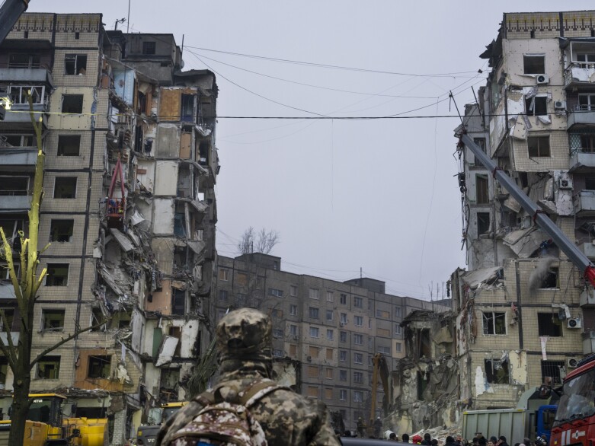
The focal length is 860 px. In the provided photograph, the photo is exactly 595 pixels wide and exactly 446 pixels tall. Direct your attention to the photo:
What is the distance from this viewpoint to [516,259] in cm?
5082

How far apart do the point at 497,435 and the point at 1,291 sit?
2862cm

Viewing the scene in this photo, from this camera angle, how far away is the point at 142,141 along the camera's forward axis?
61001 millimetres

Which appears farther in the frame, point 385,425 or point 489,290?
point 385,425

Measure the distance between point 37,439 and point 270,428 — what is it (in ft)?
75.1

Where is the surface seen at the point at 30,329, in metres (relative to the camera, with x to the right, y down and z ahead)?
(-6.53, 2.60, 21.13)

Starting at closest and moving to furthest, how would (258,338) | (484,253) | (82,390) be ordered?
1. (258,338)
2. (82,390)
3. (484,253)

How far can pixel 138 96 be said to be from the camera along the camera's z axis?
6025cm

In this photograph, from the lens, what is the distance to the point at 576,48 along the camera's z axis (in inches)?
2120

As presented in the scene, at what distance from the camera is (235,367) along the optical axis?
386 cm

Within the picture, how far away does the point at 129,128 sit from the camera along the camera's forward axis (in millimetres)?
57905

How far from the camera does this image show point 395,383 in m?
67.0

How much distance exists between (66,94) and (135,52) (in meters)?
11.3

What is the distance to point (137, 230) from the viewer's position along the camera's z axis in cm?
5831

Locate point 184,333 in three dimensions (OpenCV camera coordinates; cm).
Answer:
(-751, 739, 5755)

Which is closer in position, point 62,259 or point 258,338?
point 258,338

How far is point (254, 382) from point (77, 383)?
47.6 m

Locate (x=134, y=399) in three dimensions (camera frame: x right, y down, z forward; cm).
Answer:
(-951, 1033, 5035)

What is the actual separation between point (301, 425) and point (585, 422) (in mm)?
10332

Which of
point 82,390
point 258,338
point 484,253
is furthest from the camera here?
point 484,253

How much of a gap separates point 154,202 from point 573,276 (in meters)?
28.6

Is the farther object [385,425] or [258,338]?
[385,425]

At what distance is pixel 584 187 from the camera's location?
51756mm
